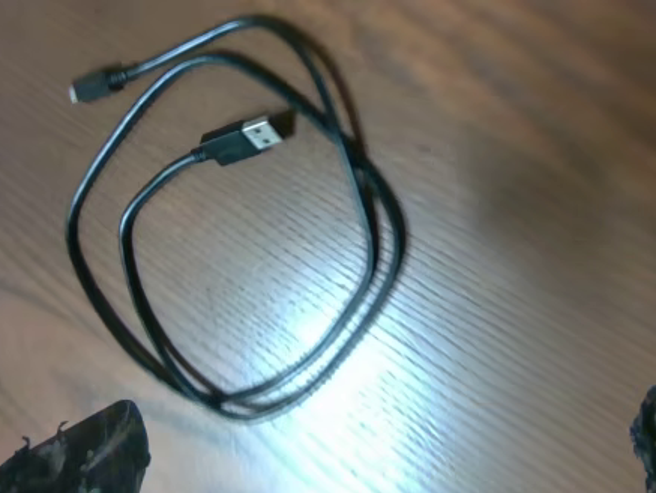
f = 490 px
Prompt: camera view, up or down, to get the fingers pointed at the flat plug at (x=246, y=139)
Response: up

Prompt: Teleop check — nudging the hand 60 millimeters forward, would it still be short of the flat plug at (x=246, y=139)?
Response: yes

Prompt: How far to the side of the end effector does the flat plug at (x=246, y=139) lie, in mm? Digits only. Positive means left.
Response: 54

